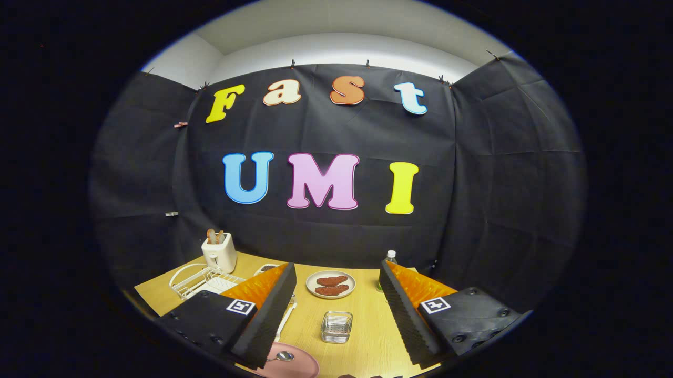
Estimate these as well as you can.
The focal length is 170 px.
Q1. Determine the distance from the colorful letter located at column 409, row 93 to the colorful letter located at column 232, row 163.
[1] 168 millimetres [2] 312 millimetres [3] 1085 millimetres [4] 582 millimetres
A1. [3]

